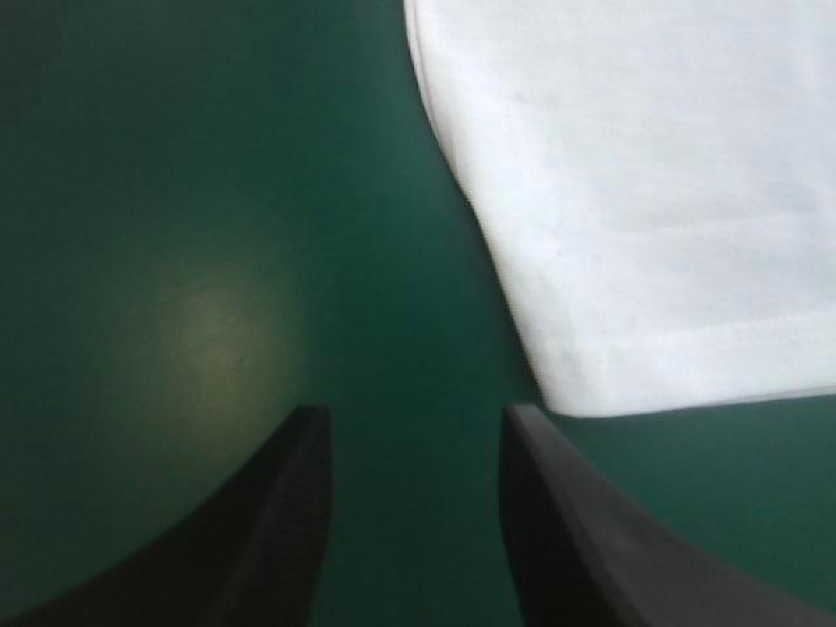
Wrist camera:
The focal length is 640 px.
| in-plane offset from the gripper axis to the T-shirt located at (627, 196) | right: 6.0 centimetres, up: 2.9 centimetres |
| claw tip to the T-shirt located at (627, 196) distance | 10.4 centimetres |
